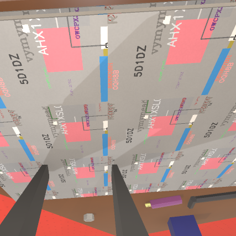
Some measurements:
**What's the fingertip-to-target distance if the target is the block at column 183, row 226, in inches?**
The gap is 9.7 inches.

